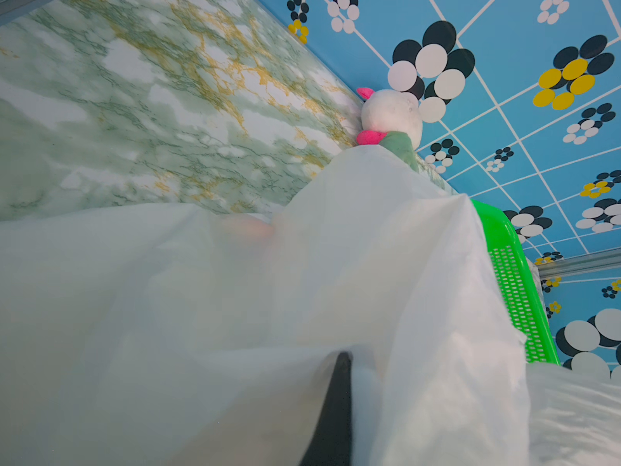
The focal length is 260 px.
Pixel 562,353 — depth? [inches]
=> It's 25.7 in away.
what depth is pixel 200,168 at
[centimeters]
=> I'd say 29.7 cm.
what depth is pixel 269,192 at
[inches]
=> It's about 13.1 in away.
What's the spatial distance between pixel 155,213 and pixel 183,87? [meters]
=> I'd say 0.153 m.
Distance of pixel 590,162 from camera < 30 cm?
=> no
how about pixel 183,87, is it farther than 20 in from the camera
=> no
